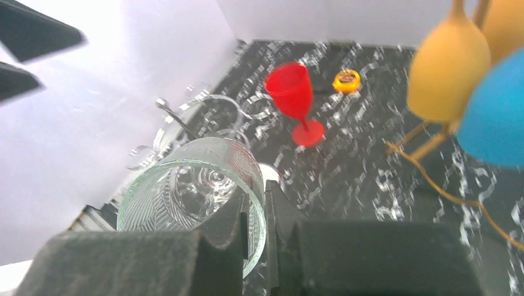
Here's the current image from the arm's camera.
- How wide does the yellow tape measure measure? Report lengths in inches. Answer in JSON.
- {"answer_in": 2.5}
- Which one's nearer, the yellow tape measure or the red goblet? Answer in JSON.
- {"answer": "red goblet"}
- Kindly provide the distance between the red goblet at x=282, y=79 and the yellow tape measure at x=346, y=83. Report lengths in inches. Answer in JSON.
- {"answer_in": 7.7}
